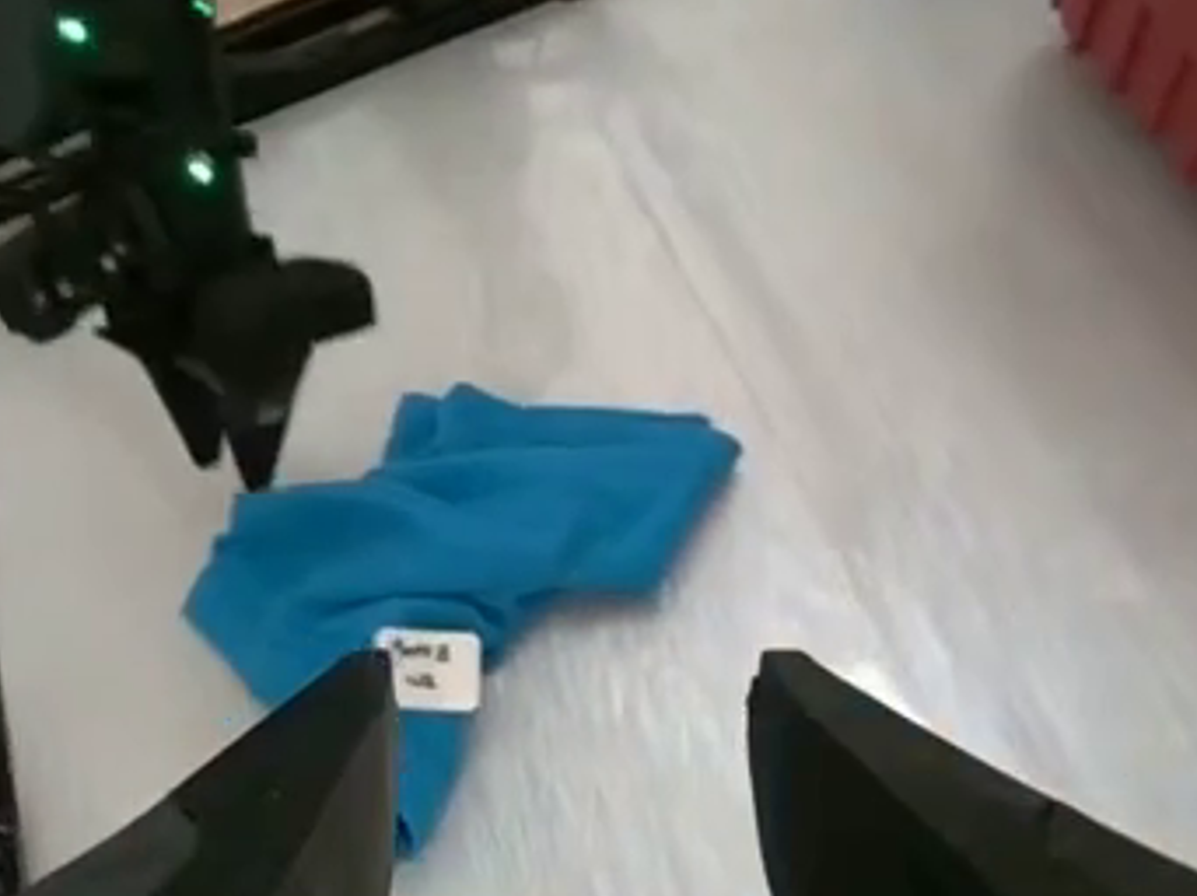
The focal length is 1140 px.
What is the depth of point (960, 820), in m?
0.072
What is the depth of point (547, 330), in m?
0.620
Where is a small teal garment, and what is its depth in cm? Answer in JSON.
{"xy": [530, 505], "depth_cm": 55.9}
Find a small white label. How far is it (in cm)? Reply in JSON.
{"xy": [435, 652], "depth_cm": 54.2}
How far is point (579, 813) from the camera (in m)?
0.513
